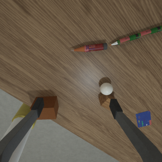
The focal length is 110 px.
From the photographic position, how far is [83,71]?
0.34m

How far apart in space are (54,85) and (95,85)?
0.14 m

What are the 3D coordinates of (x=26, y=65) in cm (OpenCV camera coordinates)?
(-17.1, -5.0, 31.7)

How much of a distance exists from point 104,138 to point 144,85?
0.30 m

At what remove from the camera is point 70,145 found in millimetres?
1964

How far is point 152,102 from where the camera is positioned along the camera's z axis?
1.340 feet

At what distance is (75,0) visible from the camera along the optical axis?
0.818 ft

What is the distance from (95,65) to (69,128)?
30.2 cm

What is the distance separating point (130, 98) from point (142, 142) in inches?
12.30

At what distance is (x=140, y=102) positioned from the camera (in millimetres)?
405

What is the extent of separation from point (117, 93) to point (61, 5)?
315 mm

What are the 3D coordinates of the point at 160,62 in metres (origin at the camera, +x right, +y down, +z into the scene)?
(0.239, -0.055, 0.334)

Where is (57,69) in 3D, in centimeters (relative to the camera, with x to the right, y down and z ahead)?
(-7.6, -3.5, 33.0)

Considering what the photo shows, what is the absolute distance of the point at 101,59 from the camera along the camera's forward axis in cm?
32.1

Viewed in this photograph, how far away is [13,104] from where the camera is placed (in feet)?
4.79

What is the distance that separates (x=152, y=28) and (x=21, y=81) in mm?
407

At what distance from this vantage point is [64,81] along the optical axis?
13.80 inches

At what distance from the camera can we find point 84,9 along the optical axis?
0.26 m
